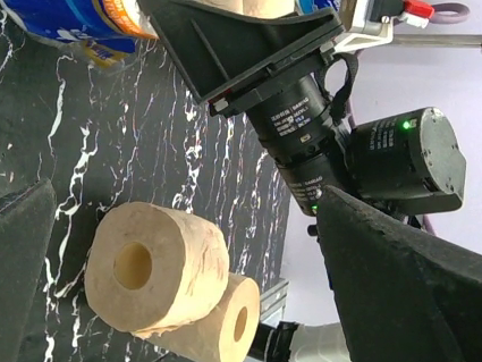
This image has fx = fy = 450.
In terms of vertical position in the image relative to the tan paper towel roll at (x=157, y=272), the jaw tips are further up.
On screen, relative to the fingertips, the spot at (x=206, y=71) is higher.
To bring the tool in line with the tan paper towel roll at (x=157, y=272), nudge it left.
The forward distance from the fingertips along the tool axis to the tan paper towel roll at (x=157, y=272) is 7.8 cm.
